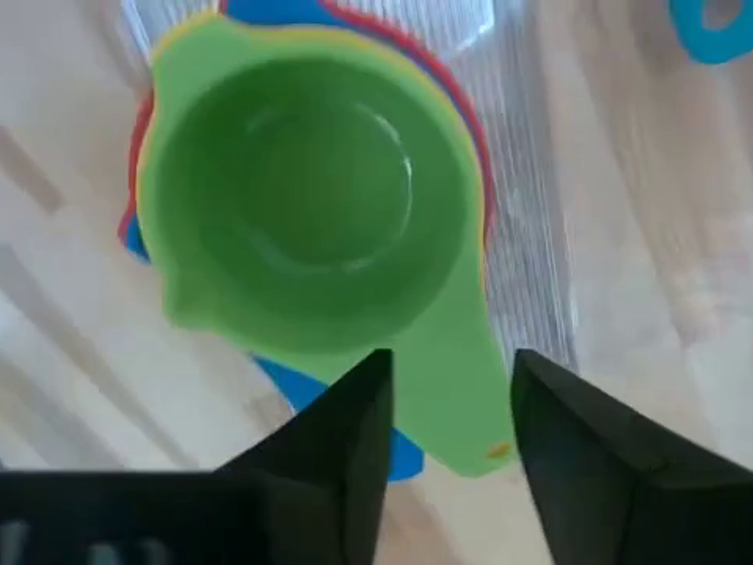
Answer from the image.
Query: What's the lateral misalignment of the green cup relative to the jaws (inches)?
Result: Close to 1.6 inches left.
Query: As seen by the hand camera, should the hand move up or down to line up on the green cup?
Result: I'd say up.
Query: what depth is the green cup at
In inches, please.
Result: 6.3 inches.
